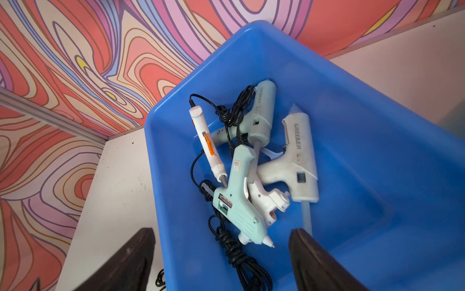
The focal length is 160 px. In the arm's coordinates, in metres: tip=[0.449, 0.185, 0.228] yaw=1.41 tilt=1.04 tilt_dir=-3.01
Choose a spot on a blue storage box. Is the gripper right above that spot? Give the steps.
Blue storage box: pixel (388, 213)
Going straight down, the gripper lands at: (284, 242)
Error right in the picture: about 0.141 m
Error up in the picture: about 0.032 m
Picture right, in the arm's axes = (cos(yaw), sin(yaw)) = (cos(1.41), sin(1.41)) = (0.160, 0.987)
Picture up, in the arm's axes = (-sin(yaw), cos(yaw)) = (-0.987, 0.160)
Move = error right * picture right + error up * picture up = 0.141 * (0.160, 0.987) + 0.032 * (-0.987, 0.160) = (-0.009, 0.144) m
Goal = tip + move = (0.449, 0.185) + (-0.009, 0.144) = (0.440, 0.329) m
Distance to move = sqrt((-0.009)^2 + 0.144^2) = 0.144 m
Lined up (within 0.02 m)? 0.144 >= 0.02, so no
